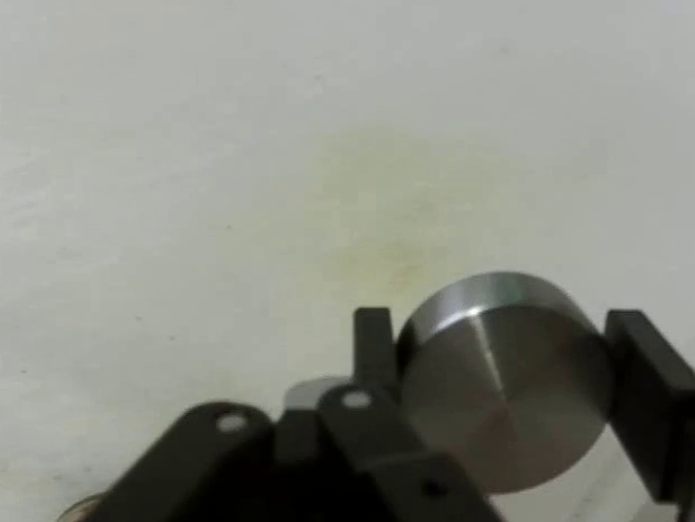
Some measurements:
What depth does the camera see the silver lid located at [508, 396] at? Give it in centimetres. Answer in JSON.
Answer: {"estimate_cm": 15.6}
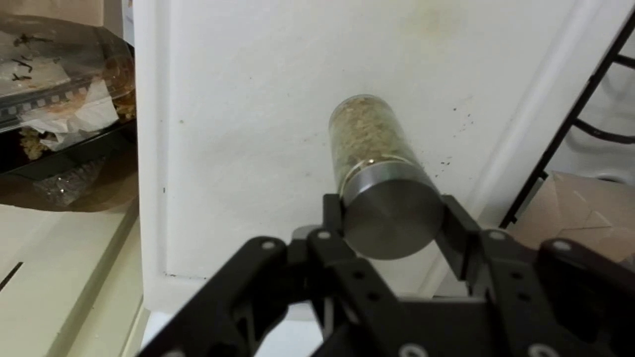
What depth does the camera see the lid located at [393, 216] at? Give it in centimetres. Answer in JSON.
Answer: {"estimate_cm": 14.7}
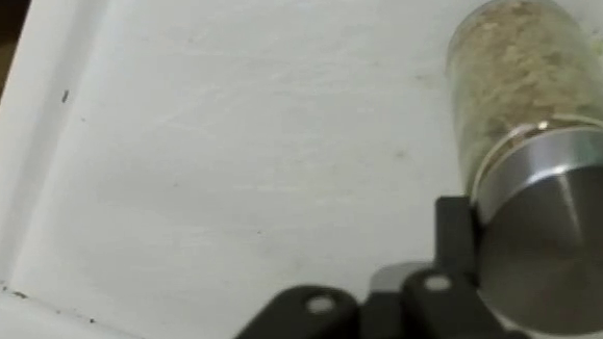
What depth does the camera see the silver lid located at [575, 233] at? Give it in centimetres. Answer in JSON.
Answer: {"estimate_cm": 14.3}
